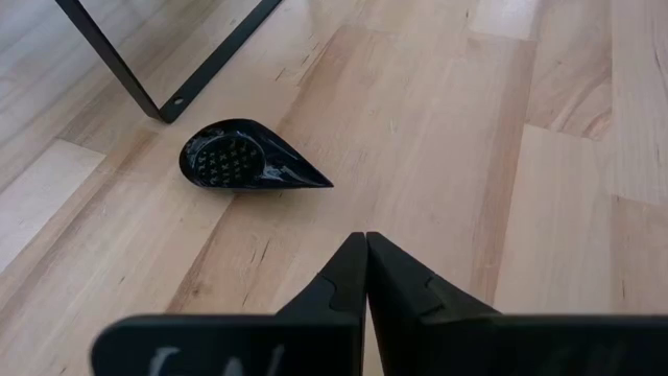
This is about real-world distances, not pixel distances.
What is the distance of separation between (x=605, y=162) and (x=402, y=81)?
4.94 inches

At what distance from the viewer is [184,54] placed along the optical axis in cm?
25.7

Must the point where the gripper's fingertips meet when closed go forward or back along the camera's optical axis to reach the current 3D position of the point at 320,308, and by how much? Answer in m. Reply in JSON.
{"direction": "back", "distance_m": 0.050}

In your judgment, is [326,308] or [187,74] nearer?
[326,308]

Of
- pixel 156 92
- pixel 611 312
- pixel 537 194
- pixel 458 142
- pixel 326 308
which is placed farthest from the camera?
pixel 156 92

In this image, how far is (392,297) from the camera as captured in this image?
69 mm

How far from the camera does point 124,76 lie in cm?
18.5

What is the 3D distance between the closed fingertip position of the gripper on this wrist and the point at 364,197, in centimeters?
7.5

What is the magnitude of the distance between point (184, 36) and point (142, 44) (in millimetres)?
34

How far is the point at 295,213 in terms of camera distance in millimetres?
180

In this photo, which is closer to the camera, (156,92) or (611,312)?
(611,312)

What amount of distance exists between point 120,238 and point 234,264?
0.07 metres

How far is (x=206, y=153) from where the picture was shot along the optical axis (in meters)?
0.19

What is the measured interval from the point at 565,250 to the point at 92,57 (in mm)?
346

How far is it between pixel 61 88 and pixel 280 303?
0.24 m

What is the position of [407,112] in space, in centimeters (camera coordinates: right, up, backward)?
(4.4, 5.0, -21.1)

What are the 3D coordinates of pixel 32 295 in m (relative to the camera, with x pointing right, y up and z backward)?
(-0.151, -0.051, -0.167)

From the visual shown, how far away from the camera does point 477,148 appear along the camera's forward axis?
0.634 ft

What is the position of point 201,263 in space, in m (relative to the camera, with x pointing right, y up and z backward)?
(-0.068, -0.036, -0.169)

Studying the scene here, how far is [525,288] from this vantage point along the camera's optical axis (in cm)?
15.2

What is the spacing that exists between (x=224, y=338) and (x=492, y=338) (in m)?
0.03

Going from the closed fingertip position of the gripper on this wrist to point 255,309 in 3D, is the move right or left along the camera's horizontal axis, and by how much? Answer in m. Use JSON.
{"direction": "left", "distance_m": 0.048}

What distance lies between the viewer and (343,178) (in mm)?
190

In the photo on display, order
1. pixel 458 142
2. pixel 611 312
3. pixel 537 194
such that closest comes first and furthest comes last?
pixel 611 312
pixel 537 194
pixel 458 142

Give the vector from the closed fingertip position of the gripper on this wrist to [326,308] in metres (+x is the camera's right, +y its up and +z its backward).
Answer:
(-0.012, -0.002, 0.050)

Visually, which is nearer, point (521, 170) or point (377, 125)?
point (521, 170)

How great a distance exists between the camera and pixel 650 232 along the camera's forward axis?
0.16m
